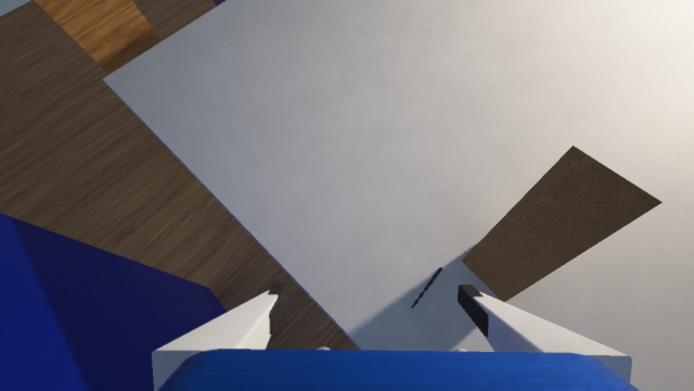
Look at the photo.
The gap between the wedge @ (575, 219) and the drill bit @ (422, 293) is 0.025 meters.
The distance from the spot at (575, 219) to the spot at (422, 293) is 0.167 meters.
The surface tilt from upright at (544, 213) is 19 deg.
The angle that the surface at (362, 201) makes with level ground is 0 deg.
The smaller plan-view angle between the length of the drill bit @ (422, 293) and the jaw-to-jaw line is 49 deg.
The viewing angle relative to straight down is 29 deg.
